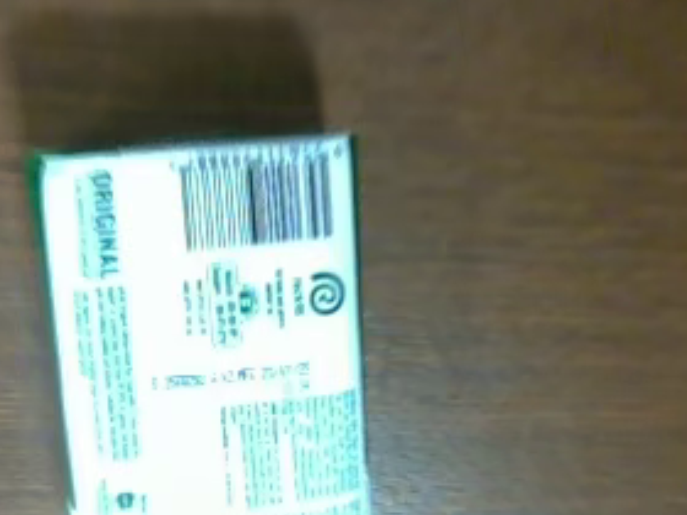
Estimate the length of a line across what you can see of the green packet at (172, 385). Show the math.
True span: about 5.4 cm
Opposite edges: (58, 395), (362, 370)
Apparent span = sqrt((362 - 58)^2 + (395 - 370)^2) = 305 px
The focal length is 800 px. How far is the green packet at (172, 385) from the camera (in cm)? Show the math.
Distance = focal length * true span / apparent span = 800 * 5.4 / 305 = 14.2 cm
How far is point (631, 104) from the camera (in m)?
0.18
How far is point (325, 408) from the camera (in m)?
0.14
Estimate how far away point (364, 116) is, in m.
0.17
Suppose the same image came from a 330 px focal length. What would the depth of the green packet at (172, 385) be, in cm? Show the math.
Distance = focal length * true span / apparent span = 330 * 5.4 / 305 = 5.8 cm
